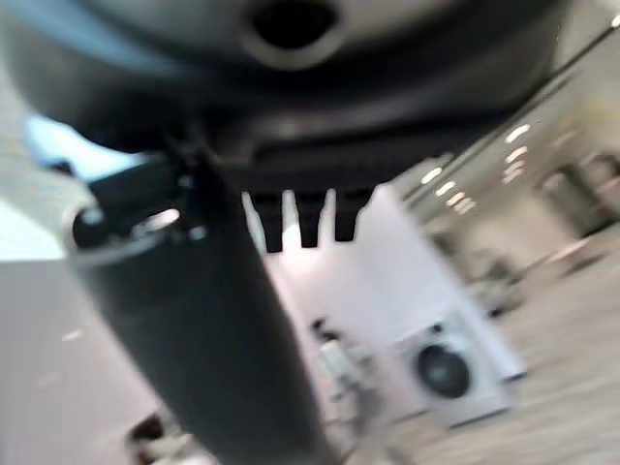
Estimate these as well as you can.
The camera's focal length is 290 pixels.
Depth comparison between the spot at (77,257) and the spot at (303,388): which is farther?
The spot at (303,388)

how far away is the spot at (171,232) from the camera in this shot
Roughly is fine.
72mm

How far is the spot at (197,278) from me, looking through this camera? Roughly is fine.
77mm

